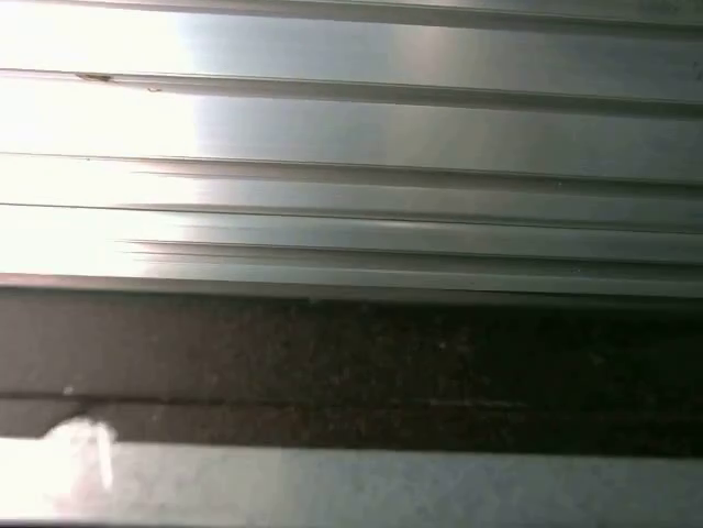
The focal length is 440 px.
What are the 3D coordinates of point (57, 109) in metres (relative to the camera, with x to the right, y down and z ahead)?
(-0.144, -0.079, 0.211)

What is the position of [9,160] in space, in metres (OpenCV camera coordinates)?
(-0.173, -0.055, 0.217)

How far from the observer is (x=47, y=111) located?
211 mm

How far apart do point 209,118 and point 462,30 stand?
0.130 meters

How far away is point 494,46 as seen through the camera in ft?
0.685

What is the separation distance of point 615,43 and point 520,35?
4.8cm

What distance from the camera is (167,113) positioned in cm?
21.2

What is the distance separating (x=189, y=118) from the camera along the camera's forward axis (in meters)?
0.212

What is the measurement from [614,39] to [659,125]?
49 mm

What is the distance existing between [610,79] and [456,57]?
78 mm

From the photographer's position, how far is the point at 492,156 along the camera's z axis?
21.9 cm

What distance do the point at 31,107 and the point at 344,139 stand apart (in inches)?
6.06

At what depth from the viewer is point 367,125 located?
0.707 ft

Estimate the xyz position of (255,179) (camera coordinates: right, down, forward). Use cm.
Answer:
(-4.9, -4.6, 22.3)

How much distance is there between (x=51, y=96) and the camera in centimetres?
20.9

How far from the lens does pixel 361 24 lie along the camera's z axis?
205 mm

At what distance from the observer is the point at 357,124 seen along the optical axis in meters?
0.215

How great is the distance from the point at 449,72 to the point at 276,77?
8.4 centimetres
